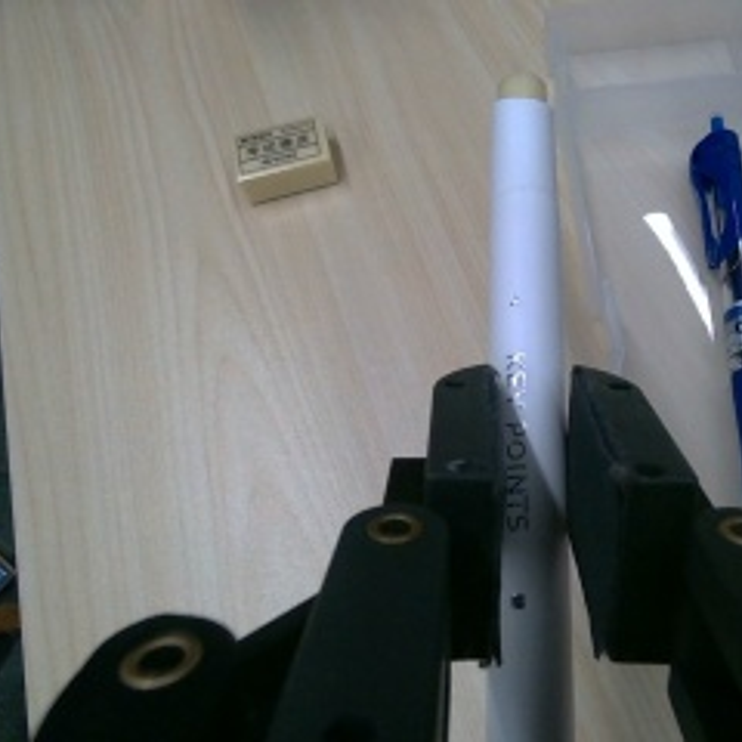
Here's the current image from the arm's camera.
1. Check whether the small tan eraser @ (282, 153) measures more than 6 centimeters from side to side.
No.
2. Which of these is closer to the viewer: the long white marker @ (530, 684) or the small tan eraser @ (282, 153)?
The long white marker.
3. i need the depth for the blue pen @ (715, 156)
0.21 meters.
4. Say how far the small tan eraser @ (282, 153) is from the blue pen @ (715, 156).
0.14 meters.
